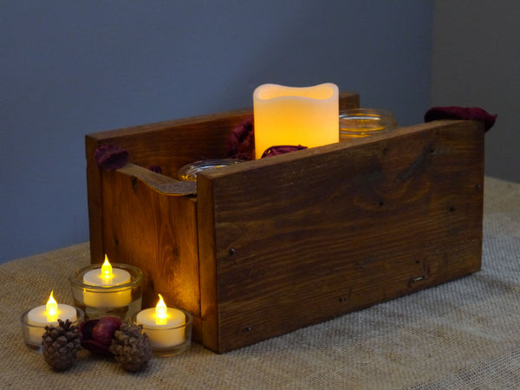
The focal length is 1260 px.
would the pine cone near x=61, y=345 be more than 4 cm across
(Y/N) N
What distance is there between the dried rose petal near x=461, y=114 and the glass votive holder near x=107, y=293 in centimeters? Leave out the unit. 34.9
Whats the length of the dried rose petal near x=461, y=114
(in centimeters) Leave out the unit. 6.1
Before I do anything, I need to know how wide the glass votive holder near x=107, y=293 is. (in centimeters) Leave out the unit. 5.6
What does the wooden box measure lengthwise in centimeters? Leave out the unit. 32.1
